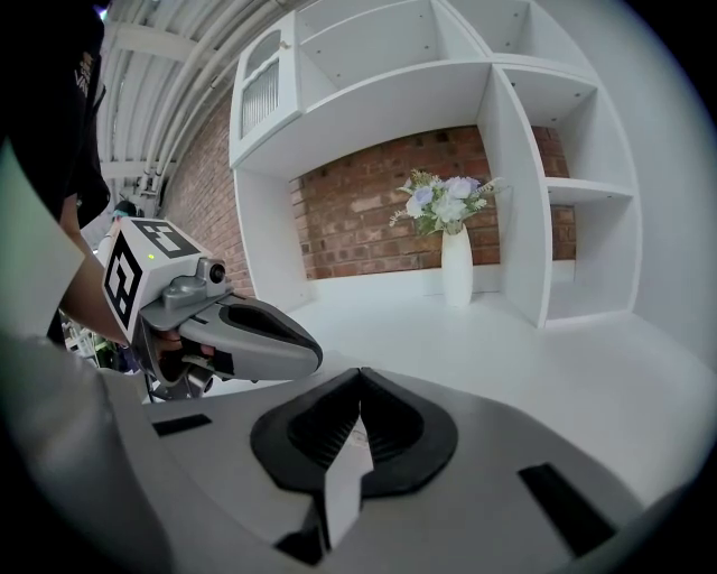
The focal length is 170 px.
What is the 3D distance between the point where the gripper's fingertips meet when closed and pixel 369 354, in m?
0.189

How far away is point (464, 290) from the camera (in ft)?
1.219

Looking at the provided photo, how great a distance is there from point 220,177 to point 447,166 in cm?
145.5

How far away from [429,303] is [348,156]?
23.93 inches

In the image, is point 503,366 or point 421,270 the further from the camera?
point 421,270

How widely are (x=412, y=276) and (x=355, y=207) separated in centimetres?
33.7

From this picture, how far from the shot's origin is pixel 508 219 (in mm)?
311

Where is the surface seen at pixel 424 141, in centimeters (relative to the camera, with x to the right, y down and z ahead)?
(21.3, -48.9, 44.9)

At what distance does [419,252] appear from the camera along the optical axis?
0.568m

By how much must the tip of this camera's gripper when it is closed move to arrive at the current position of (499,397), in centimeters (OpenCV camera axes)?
(16.5, 7.3, 3.4)

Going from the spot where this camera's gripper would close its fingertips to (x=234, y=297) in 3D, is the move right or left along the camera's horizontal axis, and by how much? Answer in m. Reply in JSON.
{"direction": "left", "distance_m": 0.120}

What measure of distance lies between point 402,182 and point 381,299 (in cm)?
41.2

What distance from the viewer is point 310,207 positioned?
0.683 metres

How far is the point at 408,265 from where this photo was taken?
595mm

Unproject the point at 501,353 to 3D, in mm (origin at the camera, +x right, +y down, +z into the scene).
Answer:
(212, 101, 202)

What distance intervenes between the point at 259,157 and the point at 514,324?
0.770 metres

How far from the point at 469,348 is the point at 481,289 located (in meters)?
0.284

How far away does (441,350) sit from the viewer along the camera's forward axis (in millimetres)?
251

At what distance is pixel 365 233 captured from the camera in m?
0.624

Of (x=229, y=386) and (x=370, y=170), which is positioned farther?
(x=370, y=170)

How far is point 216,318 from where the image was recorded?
10.2 centimetres

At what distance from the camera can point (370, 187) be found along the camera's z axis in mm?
567

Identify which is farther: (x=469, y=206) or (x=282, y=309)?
(x=282, y=309)

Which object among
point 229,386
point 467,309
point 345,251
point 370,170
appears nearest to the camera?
point 229,386

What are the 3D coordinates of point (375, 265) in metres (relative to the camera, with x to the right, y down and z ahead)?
(0.058, -0.083, 0.643)

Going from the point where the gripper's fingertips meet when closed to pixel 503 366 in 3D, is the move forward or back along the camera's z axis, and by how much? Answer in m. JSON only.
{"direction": "forward", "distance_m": 0.073}

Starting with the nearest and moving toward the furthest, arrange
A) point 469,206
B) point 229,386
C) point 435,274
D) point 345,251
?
point 229,386, point 469,206, point 435,274, point 345,251
